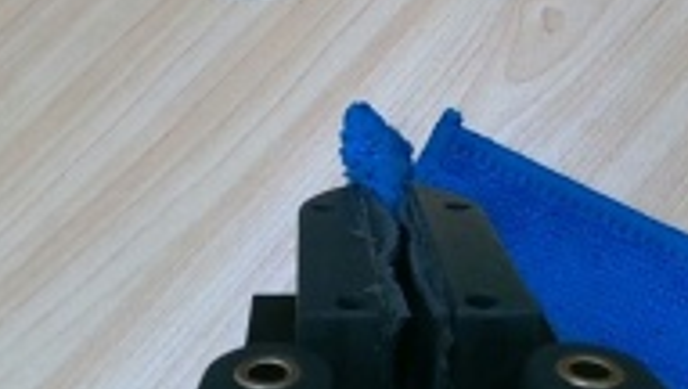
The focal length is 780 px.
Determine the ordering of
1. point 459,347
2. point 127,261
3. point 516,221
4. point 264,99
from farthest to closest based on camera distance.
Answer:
point 264,99 > point 127,261 > point 516,221 > point 459,347

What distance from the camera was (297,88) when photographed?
0.230 metres

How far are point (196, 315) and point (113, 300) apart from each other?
2.5 centimetres

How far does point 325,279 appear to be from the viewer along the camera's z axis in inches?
3.75

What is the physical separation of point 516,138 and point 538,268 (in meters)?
0.040

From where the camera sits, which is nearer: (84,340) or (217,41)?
(84,340)

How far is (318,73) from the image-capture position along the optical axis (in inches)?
9.12

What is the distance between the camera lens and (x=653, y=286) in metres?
0.173

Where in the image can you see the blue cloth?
(380,156)

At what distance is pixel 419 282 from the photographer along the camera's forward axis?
0.323 feet

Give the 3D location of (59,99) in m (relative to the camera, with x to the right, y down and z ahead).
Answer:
(-0.090, -0.030, 0.250)

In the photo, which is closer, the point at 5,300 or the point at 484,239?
the point at 484,239

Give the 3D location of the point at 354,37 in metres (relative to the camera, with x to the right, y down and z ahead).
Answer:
(0.003, -0.046, 0.236)

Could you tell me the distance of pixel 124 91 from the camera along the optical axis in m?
0.245

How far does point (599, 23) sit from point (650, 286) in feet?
0.266

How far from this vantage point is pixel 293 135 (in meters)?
0.221

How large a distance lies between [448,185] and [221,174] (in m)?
0.067

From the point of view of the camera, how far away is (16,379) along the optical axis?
197 millimetres
